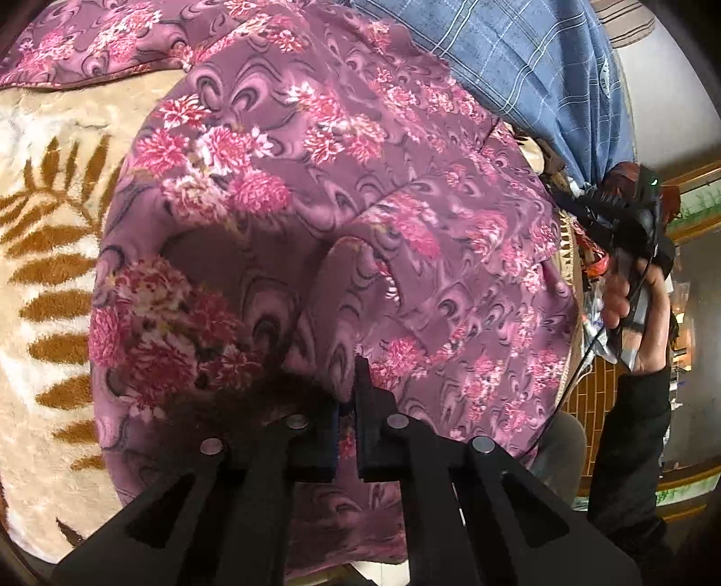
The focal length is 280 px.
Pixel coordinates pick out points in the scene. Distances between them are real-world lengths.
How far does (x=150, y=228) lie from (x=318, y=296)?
69mm

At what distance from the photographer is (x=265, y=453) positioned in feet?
0.21

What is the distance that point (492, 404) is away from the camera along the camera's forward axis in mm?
213

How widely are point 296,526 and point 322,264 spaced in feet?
0.44

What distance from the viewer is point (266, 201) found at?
4.34 inches

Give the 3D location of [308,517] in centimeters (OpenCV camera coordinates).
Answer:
(-2.1, 11.6, 11.0)

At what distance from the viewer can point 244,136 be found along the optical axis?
10.2 centimetres

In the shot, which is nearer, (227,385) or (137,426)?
(137,426)

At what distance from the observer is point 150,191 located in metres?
0.07

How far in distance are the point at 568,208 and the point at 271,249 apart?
352 millimetres

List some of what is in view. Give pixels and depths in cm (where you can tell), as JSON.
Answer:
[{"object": "mauve floral garment", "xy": [343, 189], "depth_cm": 13.4}, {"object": "blue checked cloth", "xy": [518, 59]}, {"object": "plush cream blanket", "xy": [50, 217]}]

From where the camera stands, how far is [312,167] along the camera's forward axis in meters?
0.12

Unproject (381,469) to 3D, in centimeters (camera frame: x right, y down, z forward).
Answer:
(0.9, 4.7, 6.5)

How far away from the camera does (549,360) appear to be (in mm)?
253

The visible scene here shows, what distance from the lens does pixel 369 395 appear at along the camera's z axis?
9.5 cm

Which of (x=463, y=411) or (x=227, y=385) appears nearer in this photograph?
(x=227, y=385)
